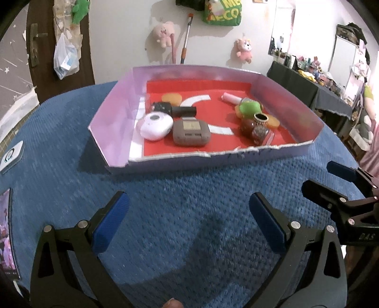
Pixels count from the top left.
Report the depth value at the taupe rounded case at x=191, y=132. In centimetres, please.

17.9 cm

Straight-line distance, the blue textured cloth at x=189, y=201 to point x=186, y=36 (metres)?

1.247 m

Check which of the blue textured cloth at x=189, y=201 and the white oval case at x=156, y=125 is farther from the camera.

the white oval case

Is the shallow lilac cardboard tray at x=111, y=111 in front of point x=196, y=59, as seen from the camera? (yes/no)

yes

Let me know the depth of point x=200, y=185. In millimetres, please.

154 mm

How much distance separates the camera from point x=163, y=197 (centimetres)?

14.1 cm

